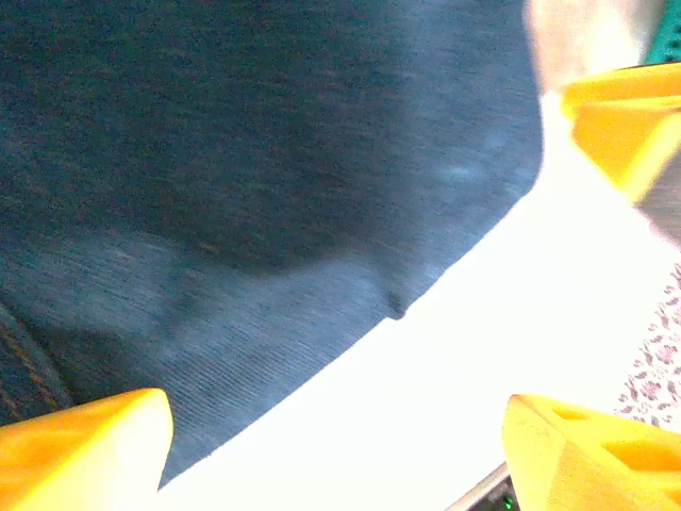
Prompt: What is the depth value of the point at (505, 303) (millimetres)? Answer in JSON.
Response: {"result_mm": 301}

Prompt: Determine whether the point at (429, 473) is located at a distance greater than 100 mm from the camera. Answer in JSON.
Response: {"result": true}

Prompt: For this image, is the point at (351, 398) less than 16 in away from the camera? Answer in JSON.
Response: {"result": true}

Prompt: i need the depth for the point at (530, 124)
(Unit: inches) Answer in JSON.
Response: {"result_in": 6.2}

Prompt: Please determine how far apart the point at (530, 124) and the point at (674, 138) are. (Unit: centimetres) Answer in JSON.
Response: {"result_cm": 4.5}

